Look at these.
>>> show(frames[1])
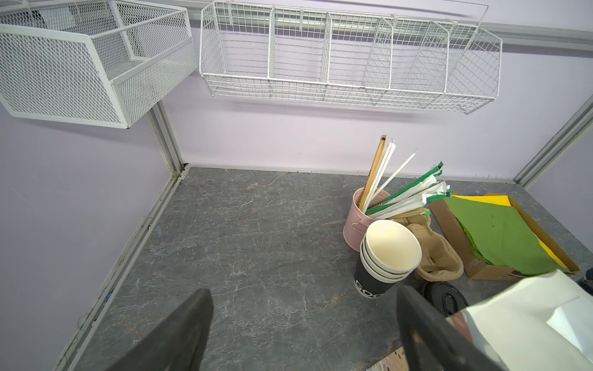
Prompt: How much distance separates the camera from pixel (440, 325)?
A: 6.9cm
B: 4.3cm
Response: A: 6.9cm

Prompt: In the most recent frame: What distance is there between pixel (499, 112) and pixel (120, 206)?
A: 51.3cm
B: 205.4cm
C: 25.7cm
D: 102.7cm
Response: D: 102.7cm

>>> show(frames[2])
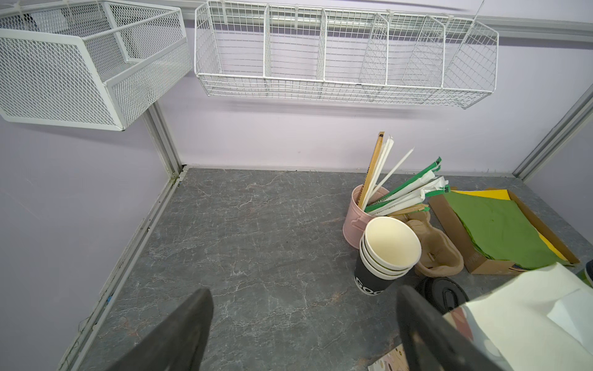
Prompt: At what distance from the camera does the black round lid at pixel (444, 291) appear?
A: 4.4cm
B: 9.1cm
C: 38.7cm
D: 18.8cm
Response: C: 38.7cm

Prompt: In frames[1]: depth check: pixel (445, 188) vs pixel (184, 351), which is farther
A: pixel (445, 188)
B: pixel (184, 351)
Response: A: pixel (445, 188)

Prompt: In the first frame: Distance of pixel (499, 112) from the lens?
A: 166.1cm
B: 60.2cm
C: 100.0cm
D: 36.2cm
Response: B: 60.2cm

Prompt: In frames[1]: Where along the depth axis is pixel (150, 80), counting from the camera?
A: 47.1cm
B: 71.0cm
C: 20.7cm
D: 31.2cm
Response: D: 31.2cm

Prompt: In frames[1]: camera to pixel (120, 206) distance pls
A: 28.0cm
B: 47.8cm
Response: B: 47.8cm

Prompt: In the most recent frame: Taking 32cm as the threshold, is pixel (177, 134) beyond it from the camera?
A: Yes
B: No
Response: A: Yes

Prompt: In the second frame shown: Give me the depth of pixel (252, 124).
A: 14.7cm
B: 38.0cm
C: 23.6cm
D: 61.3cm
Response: D: 61.3cm

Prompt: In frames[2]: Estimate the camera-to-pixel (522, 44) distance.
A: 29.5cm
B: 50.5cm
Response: B: 50.5cm

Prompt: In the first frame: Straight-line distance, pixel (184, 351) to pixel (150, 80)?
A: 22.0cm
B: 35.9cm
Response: B: 35.9cm

